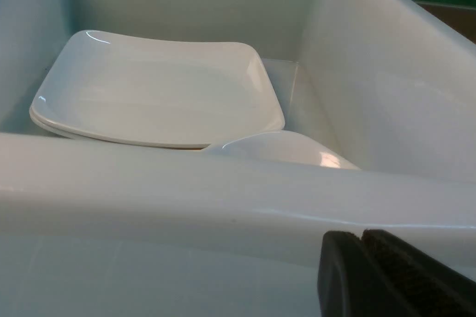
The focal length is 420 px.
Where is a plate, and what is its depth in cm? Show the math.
Position in the image: (134, 90)
Opposite edges: (43, 81), (277, 101)
Span in the image = √((277 - 43)² + (101 - 81)²) = 235 px
Actual span ≈ 23.6 cm
Distance = focal length × actual span / span in the image = 420 × 23.6 / 235 = 42.2 cm
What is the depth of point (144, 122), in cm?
39.5
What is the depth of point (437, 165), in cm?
27.3
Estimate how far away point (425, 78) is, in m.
0.293
